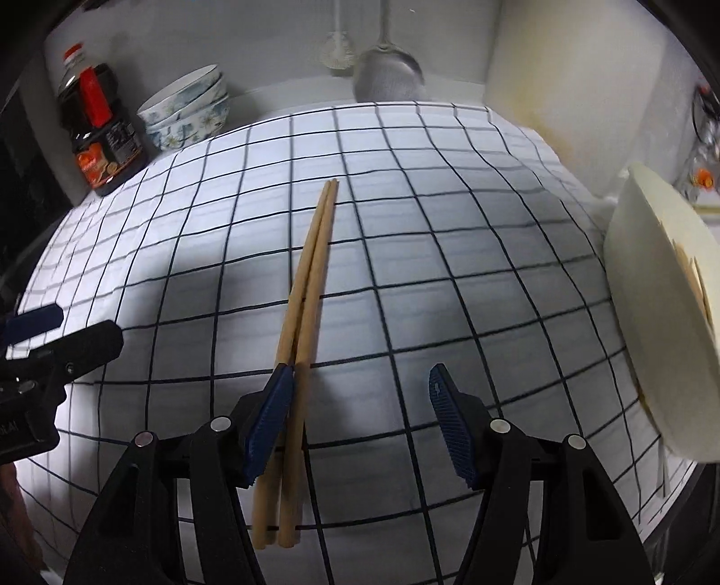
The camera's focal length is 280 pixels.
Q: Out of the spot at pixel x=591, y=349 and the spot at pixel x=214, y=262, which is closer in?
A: the spot at pixel x=591, y=349
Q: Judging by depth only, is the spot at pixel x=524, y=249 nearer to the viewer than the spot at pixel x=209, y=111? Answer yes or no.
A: yes
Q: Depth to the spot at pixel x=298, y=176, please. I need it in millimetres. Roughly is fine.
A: about 214 millimetres
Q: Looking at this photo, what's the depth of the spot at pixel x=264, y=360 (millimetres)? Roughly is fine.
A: about 133 millimetres
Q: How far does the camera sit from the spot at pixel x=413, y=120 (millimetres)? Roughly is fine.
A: about 252 millimetres
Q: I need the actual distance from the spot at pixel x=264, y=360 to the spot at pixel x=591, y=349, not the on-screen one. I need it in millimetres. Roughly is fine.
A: about 196 millimetres
